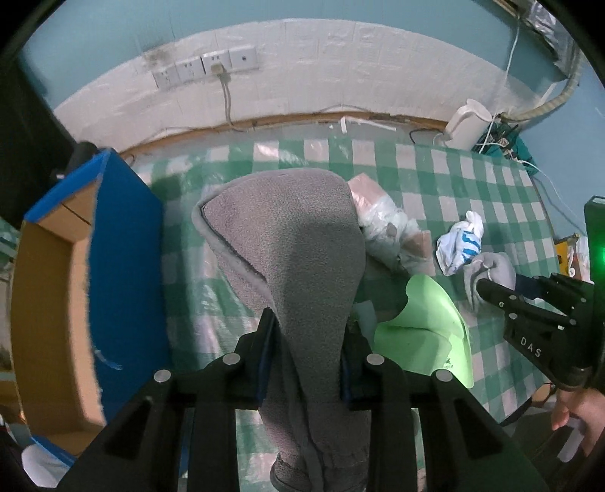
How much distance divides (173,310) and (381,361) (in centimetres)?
21.3

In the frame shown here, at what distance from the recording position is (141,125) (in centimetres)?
62.8

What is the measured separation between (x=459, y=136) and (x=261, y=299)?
3.068 feet

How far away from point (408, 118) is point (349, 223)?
941 millimetres

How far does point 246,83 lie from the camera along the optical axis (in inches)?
23.19

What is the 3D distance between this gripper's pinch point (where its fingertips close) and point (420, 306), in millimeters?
107

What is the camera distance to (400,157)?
0.264m

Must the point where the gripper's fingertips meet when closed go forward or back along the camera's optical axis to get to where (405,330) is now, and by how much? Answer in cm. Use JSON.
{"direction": "forward", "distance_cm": 4.2}

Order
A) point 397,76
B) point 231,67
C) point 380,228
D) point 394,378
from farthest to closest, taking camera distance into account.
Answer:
point 397,76 → point 231,67 → point 380,228 → point 394,378

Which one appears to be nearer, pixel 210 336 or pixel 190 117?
pixel 210 336

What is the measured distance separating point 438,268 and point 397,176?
0.406 ft

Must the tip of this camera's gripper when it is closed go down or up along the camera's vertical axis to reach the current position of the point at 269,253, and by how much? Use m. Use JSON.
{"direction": "up", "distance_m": 0.036}

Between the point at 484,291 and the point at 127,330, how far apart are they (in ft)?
0.988

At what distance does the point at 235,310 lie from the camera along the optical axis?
8.00 inches

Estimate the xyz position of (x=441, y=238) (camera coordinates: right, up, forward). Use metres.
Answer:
(0.158, 0.018, 0.228)

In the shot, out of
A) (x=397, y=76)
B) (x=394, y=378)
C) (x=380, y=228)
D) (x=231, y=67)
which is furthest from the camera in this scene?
(x=397, y=76)

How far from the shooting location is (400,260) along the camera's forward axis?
20.7 cm

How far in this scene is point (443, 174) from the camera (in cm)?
26.8

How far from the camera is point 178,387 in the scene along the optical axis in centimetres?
6.3

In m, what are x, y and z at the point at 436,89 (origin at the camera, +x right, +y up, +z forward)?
(0.517, 0.632, 0.604)

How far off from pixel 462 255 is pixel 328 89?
2.389 feet

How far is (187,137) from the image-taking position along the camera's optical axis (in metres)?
0.748

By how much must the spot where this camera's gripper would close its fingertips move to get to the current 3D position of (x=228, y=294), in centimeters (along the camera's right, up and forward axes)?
(-6.7, -0.2, 7.5)

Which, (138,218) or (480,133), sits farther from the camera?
(480,133)

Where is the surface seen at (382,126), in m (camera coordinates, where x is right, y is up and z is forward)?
(0.324, 0.505, 0.777)

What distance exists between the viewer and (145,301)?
7.05 inches

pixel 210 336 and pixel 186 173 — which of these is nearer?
pixel 210 336
